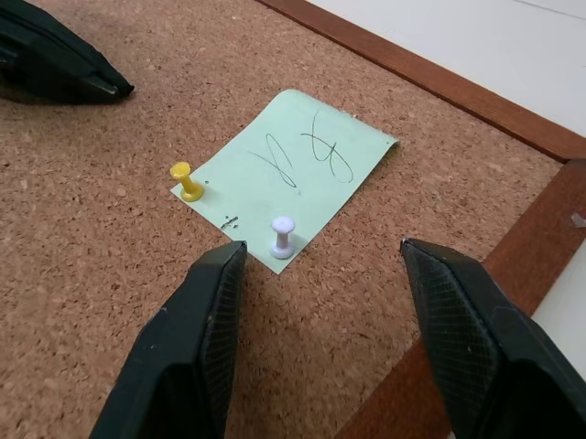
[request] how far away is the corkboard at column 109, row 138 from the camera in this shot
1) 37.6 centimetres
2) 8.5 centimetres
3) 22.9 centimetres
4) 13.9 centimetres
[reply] 4
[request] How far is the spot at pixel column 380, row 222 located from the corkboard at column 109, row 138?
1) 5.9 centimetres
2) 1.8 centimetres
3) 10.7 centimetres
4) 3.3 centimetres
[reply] 3
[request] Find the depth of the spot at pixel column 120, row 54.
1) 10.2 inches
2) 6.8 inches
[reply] 2
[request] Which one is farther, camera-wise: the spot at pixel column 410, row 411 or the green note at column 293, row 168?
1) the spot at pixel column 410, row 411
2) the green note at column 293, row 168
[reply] 2
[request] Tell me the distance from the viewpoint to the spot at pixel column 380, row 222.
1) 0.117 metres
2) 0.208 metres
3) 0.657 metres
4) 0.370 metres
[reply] 1
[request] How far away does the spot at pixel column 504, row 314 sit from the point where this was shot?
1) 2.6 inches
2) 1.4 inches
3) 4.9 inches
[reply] 1
